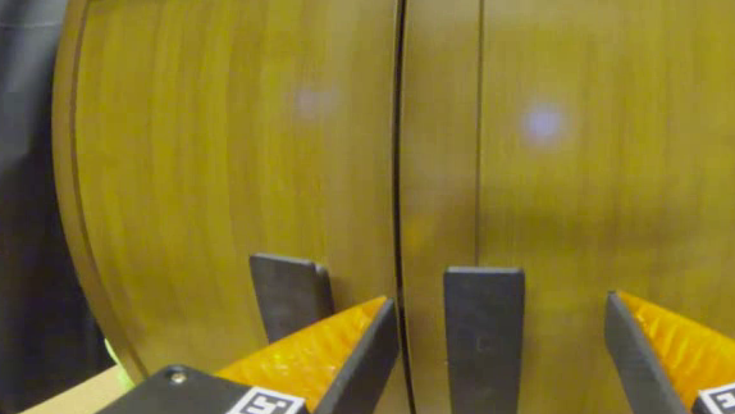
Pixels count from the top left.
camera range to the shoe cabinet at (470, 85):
15 centimetres
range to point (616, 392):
18 centimetres
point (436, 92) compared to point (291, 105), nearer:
point (436, 92)
